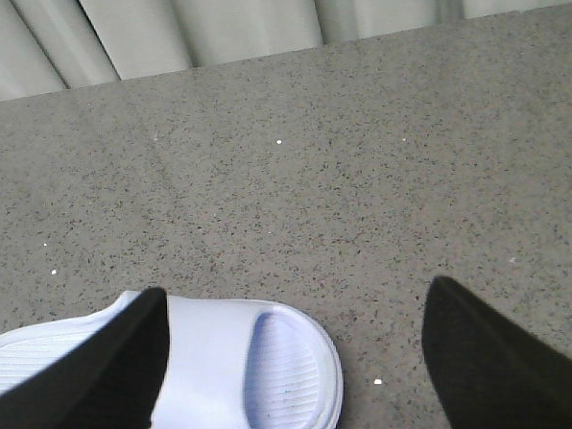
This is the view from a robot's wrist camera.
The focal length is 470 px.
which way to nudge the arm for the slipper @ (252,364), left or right Looks like left.
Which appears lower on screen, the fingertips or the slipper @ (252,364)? The slipper @ (252,364) is lower in the image.
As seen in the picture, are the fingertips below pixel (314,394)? No.
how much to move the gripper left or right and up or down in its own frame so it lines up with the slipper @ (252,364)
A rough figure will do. It's 2 centimetres to the left and 11 centimetres down.
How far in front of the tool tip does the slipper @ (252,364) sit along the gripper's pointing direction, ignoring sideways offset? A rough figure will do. Close to 11 centimetres.
